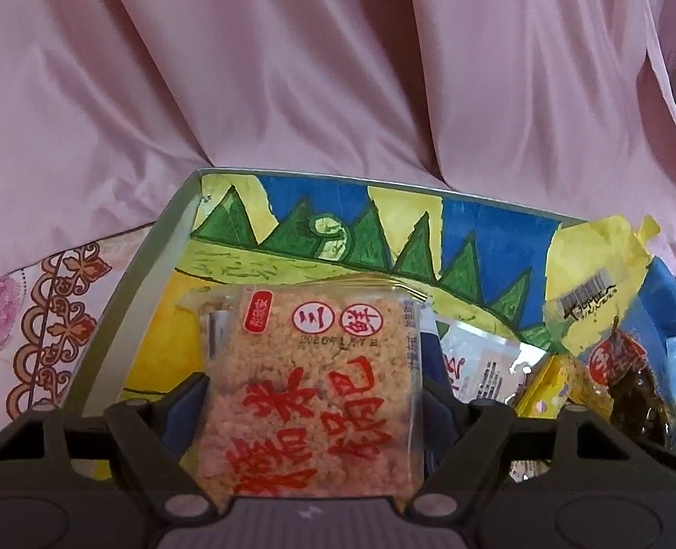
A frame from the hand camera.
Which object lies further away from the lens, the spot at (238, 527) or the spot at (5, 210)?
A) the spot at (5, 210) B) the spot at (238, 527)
A
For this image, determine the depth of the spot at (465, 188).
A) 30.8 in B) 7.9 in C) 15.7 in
C
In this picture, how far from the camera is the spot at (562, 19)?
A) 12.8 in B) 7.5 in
A
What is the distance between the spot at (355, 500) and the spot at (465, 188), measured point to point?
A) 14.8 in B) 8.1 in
A
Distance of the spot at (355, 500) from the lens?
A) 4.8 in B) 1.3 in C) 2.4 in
C
